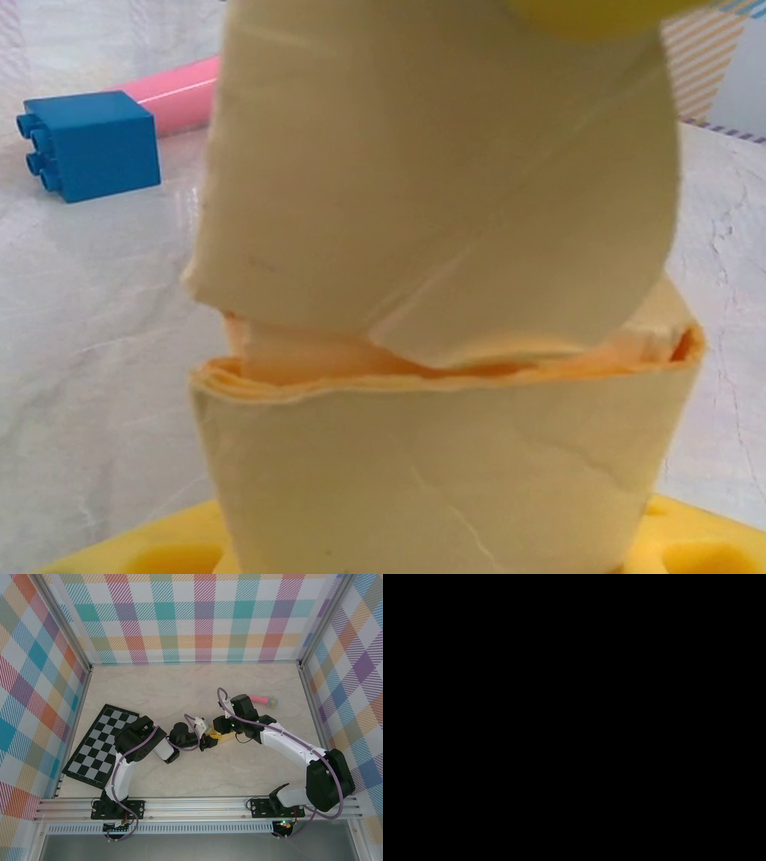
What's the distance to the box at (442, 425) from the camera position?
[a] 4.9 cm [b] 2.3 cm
a
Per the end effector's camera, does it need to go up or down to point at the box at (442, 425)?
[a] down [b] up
b
